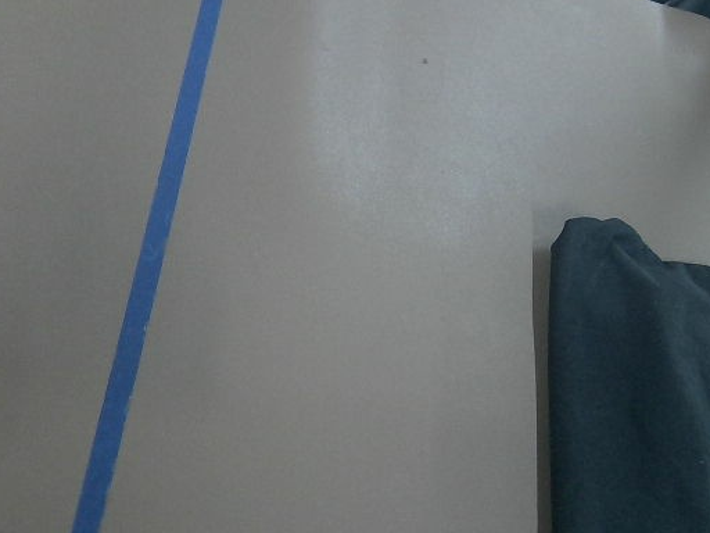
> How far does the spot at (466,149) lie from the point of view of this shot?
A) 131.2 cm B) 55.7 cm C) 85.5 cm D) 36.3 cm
D) 36.3 cm
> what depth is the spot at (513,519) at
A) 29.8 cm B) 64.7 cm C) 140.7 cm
A) 29.8 cm
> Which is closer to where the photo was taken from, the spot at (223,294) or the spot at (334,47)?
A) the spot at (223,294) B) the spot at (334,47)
A) the spot at (223,294)
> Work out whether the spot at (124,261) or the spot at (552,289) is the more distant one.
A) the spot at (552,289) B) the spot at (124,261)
A) the spot at (552,289)
